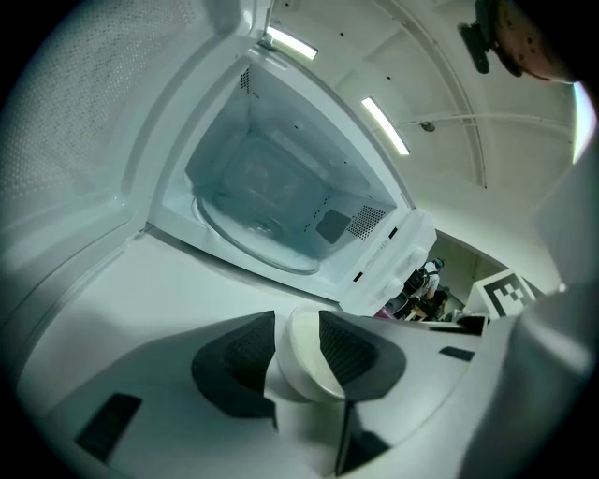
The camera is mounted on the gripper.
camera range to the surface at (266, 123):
23.8 centimeters.
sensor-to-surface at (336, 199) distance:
36.6 centimeters.
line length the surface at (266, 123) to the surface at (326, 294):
35.6 centimeters.
